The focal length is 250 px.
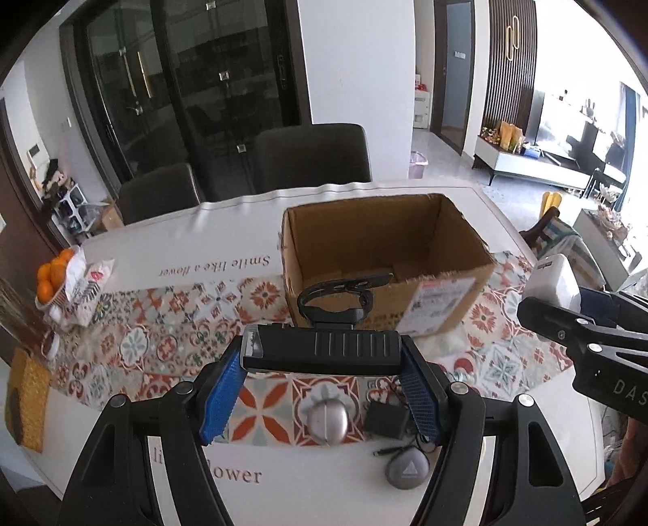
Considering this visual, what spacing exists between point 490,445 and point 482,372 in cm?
11.5

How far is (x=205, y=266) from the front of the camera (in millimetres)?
477

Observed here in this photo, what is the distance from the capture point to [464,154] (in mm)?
2235

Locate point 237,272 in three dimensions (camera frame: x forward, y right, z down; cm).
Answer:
(45.8, -16.0, -0.4)

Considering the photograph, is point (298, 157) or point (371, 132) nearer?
point (298, 157)

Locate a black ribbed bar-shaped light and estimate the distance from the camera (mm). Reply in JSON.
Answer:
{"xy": [321, 351], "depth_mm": 101}

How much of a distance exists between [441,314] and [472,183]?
0.549m

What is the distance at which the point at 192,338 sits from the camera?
1.222 ft

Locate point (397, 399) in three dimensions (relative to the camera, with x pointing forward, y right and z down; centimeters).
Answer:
(28.9, 10.1, 16.5)

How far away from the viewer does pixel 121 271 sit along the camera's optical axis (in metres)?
0.502

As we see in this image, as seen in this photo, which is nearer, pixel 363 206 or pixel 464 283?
pixel 464 283

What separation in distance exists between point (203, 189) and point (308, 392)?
5.475 feet

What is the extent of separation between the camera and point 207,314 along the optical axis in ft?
1.317

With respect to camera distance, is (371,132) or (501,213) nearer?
(501,213)

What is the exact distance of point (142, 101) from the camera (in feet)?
3.238

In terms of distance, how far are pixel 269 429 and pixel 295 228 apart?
0.897ft

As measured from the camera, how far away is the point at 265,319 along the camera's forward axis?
1.270 ft

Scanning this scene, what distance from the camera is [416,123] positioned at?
2914 millimetres
